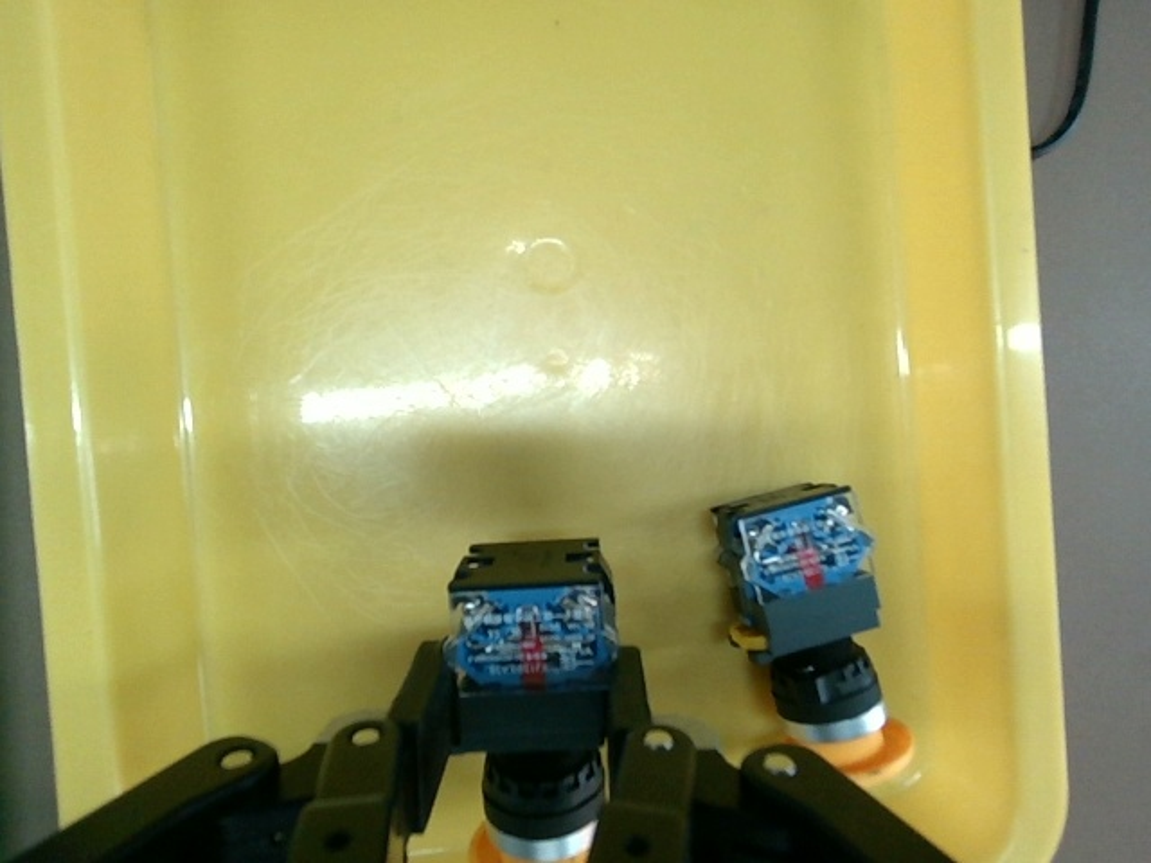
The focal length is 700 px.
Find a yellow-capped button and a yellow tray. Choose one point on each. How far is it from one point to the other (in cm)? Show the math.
Yellow-capped button: pixel (531, 657), depth ≈ 15.2 cm
Yellow tray: pixel (542, 180), depth ≈ 20.6 cm
Difference across the image ≈ 12.4 cm
Depth difference = 20.6 - 15.2 = 5.4 cm
Straight-line distance = sqrt(difference across the image^2 + depth difference^2) = sqrt(12.4^2 + 5.4^2) = 13.5 cm
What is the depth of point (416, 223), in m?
0.203
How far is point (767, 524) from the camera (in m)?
0.187
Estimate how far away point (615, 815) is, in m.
0.092
